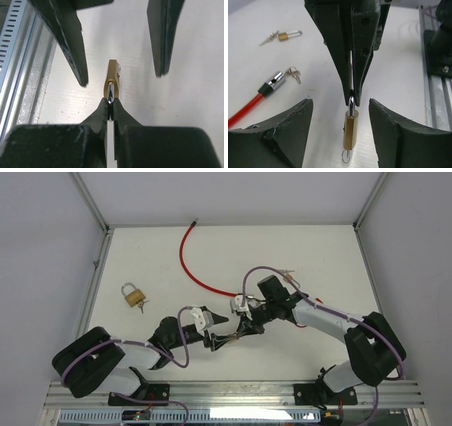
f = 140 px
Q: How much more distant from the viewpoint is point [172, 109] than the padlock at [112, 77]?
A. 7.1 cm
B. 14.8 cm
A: A. 7.1 cm
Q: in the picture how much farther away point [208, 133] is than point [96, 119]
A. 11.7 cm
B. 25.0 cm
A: A. 11.7 cm
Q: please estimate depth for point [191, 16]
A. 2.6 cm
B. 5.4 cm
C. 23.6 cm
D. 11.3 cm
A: C. 23.6 cm
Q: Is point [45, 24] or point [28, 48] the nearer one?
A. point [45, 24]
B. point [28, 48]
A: A. point [45, 24]
